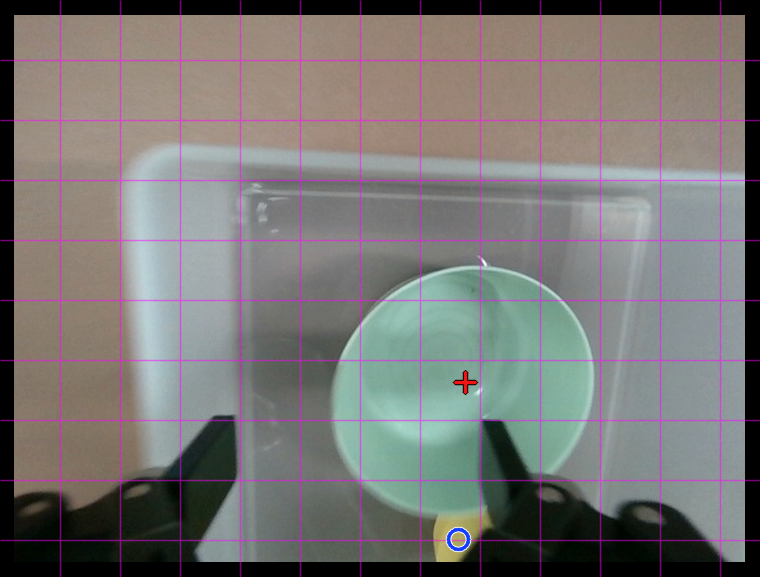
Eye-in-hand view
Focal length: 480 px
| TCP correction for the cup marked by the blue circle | Right 2 in; down 3 in. |
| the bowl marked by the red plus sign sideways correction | Right 2 in. |
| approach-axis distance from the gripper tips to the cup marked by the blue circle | 3 in. |
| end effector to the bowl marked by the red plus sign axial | 4 in. |
